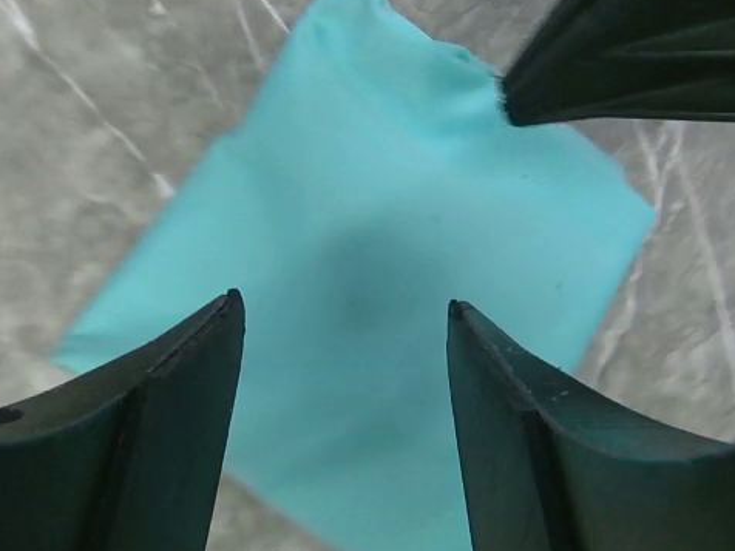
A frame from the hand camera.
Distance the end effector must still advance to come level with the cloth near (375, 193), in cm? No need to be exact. Around 12 centimeters to go.
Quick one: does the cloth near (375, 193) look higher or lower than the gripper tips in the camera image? The cloth near (375, 193) is higher in the camera image.
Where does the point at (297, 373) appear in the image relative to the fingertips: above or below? The point at (297, 373) appears below the fingertips in the image.
